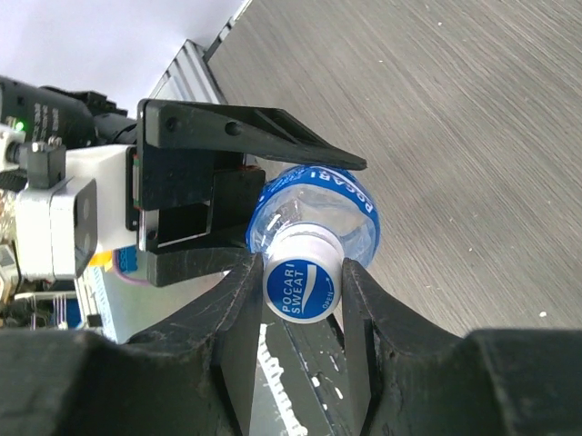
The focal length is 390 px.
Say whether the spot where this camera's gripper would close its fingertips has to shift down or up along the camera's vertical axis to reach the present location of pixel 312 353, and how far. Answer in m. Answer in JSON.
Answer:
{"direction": "down", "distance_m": 0.147}

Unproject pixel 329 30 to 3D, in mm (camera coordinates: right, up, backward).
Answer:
(51, 244, -507)

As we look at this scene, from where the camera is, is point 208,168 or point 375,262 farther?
point 375,262

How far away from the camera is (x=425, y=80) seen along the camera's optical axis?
1.355 feet

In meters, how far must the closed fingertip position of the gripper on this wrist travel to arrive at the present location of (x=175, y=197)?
0.11

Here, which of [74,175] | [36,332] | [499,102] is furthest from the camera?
[499,102]

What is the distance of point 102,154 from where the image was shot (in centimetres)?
21.0

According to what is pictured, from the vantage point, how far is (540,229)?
1.080 feet

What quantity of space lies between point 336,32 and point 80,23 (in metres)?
0.41

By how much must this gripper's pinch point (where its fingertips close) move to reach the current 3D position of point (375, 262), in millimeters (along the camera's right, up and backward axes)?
(89, -32, -282)

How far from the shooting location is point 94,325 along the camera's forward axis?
0.82 m

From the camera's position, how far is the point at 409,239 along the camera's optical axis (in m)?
0.41

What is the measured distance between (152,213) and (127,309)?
1.994 feet

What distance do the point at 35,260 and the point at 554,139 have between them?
383 millimetres

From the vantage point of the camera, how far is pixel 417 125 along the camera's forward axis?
1.359 feet

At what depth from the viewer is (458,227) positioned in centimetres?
37.5

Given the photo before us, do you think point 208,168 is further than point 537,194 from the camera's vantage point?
No

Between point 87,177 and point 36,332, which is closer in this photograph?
point 36,332

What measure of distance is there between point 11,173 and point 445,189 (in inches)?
13.72

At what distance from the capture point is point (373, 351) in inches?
2.92

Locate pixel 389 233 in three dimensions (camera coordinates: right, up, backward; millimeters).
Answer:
(108, -17, -424)

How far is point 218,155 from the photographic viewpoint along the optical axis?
0.828 ft

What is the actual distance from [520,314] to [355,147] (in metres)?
0.25

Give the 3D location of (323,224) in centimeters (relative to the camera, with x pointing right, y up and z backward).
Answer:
(1.4, -0.3, -16.6)

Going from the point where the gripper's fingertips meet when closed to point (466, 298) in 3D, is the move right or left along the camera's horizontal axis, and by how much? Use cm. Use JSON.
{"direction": "right", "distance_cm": 16.2}

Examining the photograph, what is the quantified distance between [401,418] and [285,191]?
0.424 feet

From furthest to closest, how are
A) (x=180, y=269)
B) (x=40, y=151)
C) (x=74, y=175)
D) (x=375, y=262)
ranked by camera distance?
(x=375, y=262) > (x=180, y=269) > (x=74, y=175) > (x=40, y=151)
